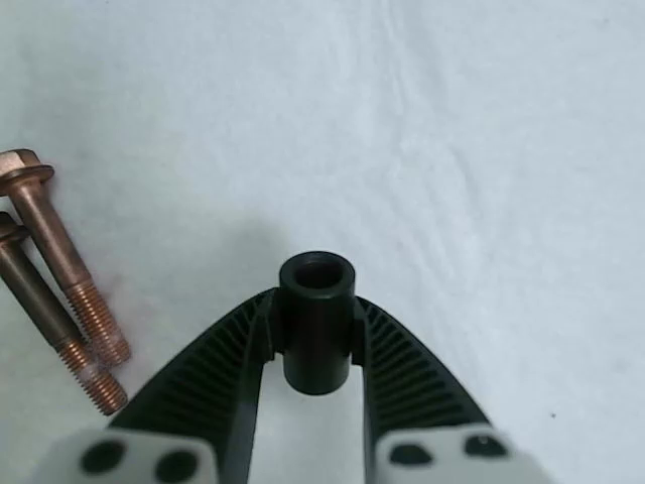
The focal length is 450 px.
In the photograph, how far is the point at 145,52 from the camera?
0.149 m

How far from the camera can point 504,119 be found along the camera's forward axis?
14.1cm

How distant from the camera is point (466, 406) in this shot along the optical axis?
8.8 cm

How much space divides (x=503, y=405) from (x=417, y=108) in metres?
0.099

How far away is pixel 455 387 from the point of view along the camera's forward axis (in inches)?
3.67

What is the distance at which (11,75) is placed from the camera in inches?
6.04

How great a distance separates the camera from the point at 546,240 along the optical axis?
0.142 metres

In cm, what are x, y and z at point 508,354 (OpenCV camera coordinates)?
(5.7, 3.6, 14.6)

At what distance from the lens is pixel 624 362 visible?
14.2 cm

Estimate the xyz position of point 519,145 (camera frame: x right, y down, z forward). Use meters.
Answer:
(0.058, -0.030, 0.141)

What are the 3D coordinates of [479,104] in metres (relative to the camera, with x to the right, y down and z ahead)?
(0.046, -0.043, 0.141)

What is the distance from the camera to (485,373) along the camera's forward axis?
147mm

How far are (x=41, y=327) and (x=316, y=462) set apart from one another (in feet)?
0.330

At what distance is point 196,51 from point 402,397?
0.123 metres

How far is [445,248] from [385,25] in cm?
7.2

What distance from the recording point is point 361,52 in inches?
5.64

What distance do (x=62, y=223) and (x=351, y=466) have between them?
12.7cm

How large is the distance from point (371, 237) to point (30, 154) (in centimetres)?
11.2
